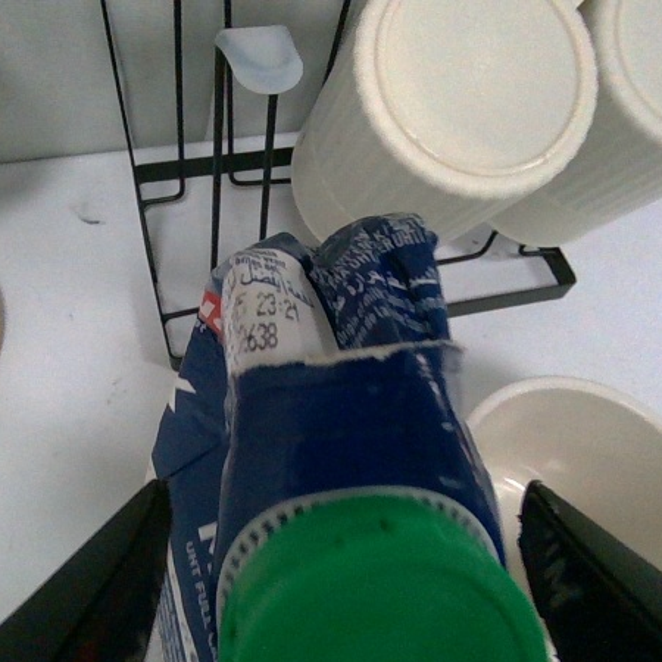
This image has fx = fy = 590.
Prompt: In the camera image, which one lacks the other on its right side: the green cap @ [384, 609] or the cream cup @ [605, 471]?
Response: the cream cup

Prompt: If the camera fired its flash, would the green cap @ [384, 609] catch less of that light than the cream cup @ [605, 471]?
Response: no

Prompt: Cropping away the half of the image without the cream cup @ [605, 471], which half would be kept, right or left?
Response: right

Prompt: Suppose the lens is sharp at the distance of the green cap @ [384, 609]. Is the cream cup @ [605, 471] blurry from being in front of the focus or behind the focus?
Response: behind the focus

